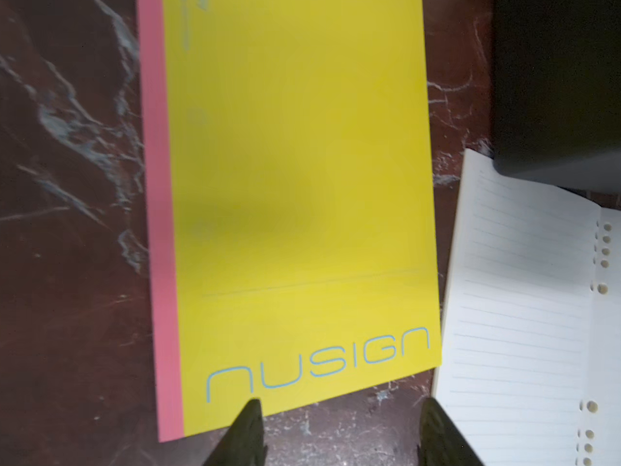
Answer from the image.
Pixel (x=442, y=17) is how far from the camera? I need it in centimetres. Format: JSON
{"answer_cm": 20.1}
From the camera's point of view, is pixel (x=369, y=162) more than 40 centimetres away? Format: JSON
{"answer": false}
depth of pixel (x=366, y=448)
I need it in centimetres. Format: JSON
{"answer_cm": 17.8}
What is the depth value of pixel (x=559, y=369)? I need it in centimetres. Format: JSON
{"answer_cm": 22.7}
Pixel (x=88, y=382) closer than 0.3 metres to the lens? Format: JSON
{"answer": true}
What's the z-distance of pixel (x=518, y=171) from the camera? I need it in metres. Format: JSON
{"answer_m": 0.193}
